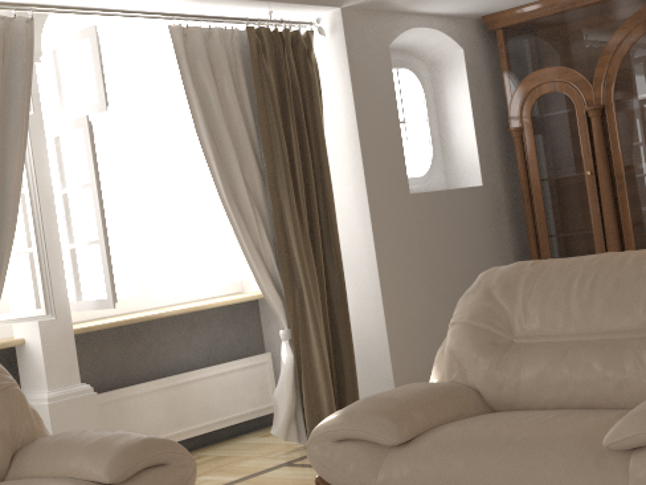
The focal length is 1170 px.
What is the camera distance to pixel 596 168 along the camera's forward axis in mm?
7308

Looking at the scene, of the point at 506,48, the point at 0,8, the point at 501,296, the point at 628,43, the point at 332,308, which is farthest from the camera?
the point at 506,48

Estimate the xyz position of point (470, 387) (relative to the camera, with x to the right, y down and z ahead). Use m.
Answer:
(0.47, 0.47, 3.88)

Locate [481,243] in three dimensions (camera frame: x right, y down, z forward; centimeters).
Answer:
(96, 0, 738)

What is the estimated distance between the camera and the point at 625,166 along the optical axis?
7.14 m

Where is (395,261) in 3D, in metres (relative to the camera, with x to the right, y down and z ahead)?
(0.40, 0.11, 6.64)

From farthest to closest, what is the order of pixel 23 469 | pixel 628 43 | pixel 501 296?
pixel 628 43
pixel 501 296
pixel 23 469

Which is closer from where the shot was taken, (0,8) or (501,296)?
(501,296)

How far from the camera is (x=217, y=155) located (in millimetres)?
5843

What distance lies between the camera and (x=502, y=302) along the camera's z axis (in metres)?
3.89

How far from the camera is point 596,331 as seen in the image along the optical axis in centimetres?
367

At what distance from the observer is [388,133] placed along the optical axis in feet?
22.1

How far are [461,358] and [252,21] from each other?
9.35 ft

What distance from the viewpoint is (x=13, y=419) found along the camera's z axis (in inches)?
146

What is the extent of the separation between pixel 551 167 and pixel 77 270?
3182 mm

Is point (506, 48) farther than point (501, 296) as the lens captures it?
Yes

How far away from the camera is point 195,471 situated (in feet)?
11.8

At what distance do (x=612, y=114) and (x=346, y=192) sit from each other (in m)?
1.72

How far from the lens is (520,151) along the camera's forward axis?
7.52m

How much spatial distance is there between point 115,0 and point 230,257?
6.76 feet

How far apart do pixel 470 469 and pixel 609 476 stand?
15.5 inches

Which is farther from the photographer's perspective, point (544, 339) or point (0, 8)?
point (0, 8)

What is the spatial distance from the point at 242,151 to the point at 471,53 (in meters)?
2.14
